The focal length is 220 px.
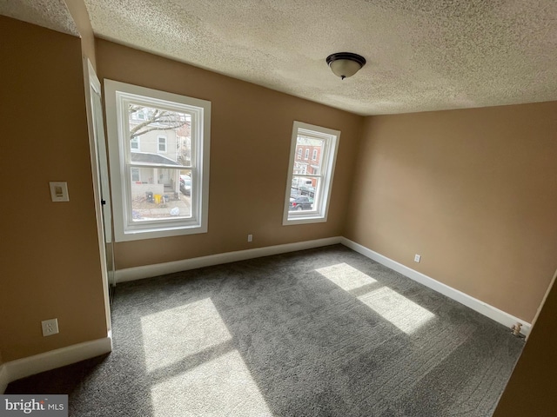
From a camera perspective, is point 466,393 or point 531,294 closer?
point 466,393

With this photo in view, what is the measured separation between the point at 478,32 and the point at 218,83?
7.48 ft

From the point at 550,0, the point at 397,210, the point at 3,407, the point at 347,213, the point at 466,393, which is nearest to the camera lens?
the point at 550,0

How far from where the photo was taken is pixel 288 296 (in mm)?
2547

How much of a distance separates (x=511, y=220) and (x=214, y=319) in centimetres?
327

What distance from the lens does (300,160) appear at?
360 cm

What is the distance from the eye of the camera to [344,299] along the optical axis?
8.50 feet

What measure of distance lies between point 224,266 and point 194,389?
5.45 ft

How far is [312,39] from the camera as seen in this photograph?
62.5 inches

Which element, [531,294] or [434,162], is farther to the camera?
[434,162]

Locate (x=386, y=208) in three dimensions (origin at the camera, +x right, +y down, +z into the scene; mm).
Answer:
(1755, -7, 3596)

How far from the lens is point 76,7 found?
1.25 m

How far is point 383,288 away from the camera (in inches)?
114

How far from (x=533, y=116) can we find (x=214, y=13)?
3.10 metres

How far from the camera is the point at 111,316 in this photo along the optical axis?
2.02 meters

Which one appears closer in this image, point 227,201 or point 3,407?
point 3,407

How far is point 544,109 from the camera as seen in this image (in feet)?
7.13

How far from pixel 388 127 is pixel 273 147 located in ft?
6.20

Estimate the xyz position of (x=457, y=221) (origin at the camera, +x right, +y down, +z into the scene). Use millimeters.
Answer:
(2255, 159, 2799)

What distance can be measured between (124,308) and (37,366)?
26.8 inches

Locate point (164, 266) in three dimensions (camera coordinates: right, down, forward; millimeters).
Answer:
(-1398, 707, 2713)

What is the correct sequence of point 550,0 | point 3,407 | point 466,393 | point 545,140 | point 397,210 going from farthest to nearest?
point 397,210
point 545,140
point 466,393
point 3,407
point 550,0

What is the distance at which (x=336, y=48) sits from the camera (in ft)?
5.47
